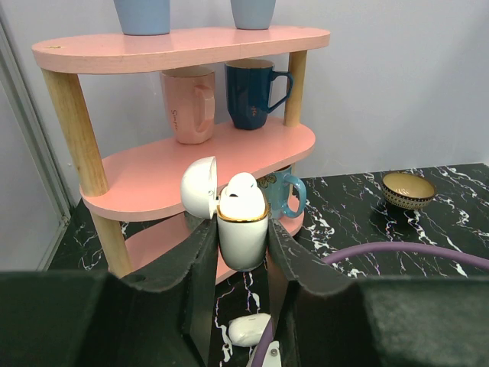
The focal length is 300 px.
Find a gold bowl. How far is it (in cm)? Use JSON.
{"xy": [409, 191], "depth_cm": 67.1}
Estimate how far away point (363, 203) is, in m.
0.688
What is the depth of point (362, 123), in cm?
72.3
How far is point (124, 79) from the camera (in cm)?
58.0
